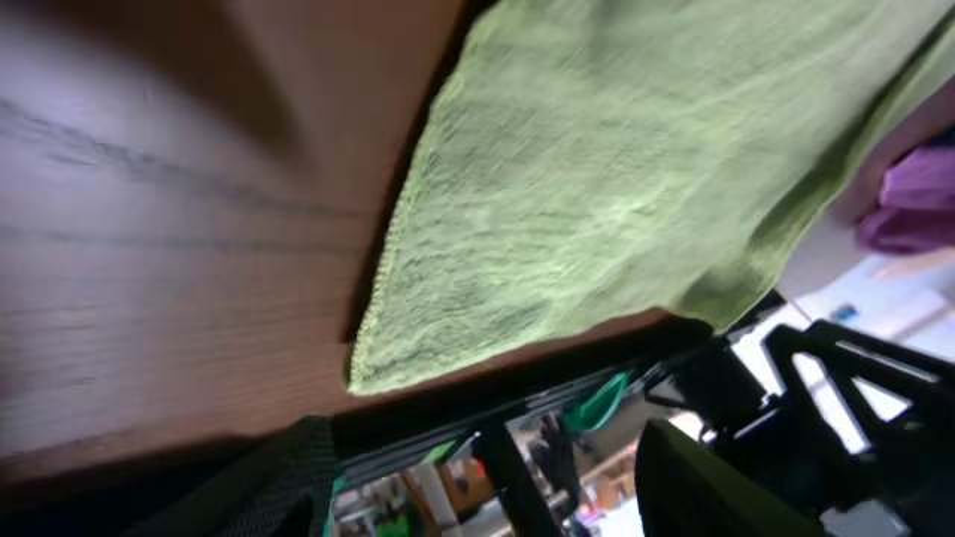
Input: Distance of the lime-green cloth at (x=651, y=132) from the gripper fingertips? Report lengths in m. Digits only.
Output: 0.114
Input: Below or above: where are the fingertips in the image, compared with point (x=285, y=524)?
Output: above
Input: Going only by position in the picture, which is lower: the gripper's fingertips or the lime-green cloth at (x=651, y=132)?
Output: the gripper's fingertips
